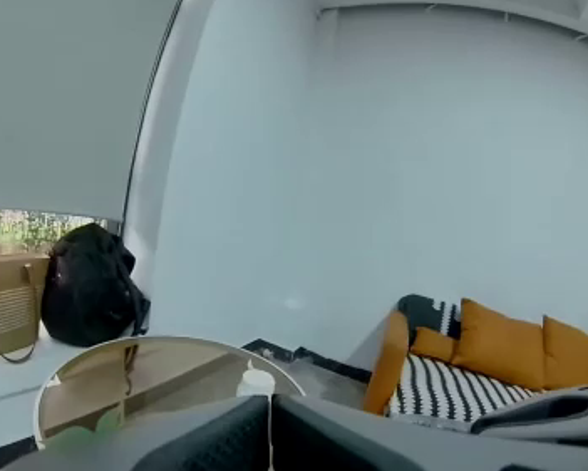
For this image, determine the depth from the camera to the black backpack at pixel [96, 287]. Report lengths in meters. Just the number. 0.56
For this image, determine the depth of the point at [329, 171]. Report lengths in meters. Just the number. 1.76
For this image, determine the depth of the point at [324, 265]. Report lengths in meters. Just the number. 1.72
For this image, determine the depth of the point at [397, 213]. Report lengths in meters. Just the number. 1.58
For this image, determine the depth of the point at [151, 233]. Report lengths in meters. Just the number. 0.88
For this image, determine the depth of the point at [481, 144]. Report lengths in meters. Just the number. 1.42
